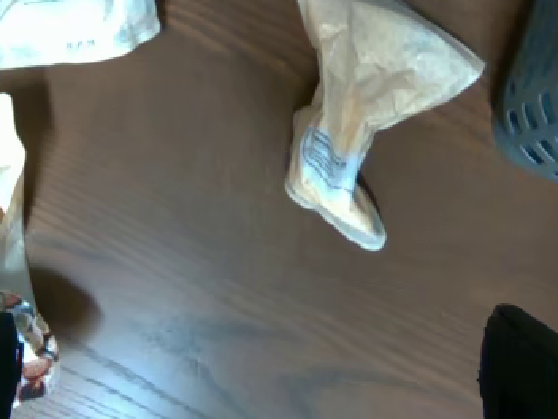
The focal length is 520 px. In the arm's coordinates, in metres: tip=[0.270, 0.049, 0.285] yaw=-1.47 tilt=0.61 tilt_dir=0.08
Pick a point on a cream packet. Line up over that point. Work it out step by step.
Cream packet: at (75, 10)
Spot straight below the gripper: (209, 265)
Gap right in the picture ≈ -0.098 m
Gap up in the picture ≈ 0.178 m
Picture right, in the arm's axes = (cos(yaw), sin(yaw)) = (cos(-1.47), sin(-1.47)) = (0.101, -0.995)
Picture up, in the arm's axes = (-sin(yaw), cos(yaw)) = (0.995, 0.101)
Move = gap right × picture right + gap up × picture up = -0.098 × (0.101, -0.995) + 0.178 × (0.995, 0.101) = (0.167, 0.115) m
Target = tip + move = (0.270, 0.049) + (0.167, 0.115) = (0.437, 0.164) m
Length of the move = √(0.167² + 0.115²) = 0.203 m
Lined up before moving (within 0.02 m)? 0.203 ≥ 0.02, so no
